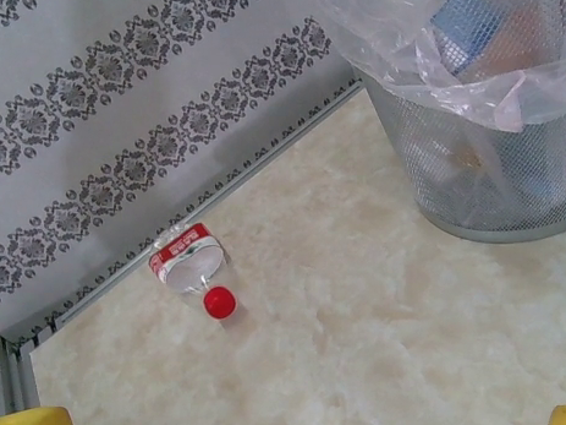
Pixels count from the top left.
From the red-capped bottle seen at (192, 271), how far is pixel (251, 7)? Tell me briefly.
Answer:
Just about 16.0 in.
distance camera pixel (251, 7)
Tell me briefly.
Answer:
It's 28.5 in away.
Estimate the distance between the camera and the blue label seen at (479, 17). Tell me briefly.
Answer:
The blue label seen at (479, 17) sits about 10.9 in away.
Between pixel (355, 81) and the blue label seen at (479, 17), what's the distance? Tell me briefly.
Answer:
About 23.6 in.
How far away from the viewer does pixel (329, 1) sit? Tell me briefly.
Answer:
12.7 in, roughly.
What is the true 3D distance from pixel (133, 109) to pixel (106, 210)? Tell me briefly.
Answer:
The distance is about 6.0 in.
